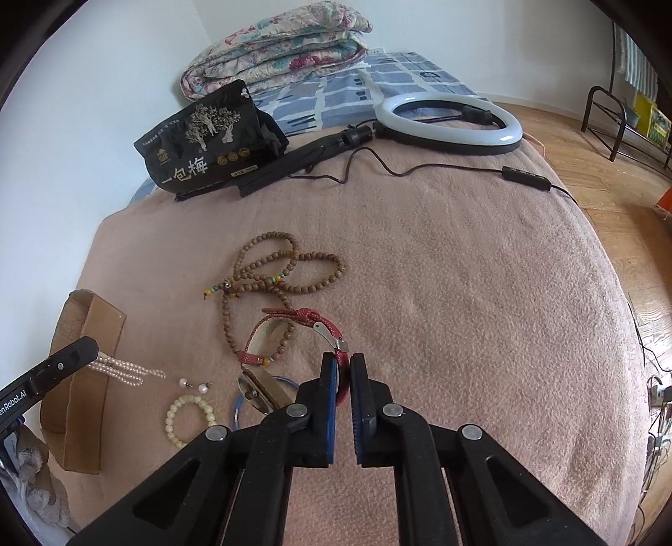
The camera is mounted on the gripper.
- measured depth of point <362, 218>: 26.2 cm
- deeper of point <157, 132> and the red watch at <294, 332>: point <157, 132>
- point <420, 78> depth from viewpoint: 55.4 cm
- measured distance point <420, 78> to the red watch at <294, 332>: 81.4 cm
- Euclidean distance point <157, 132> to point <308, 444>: 45.3 cm
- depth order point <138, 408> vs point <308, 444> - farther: point <138, 408>
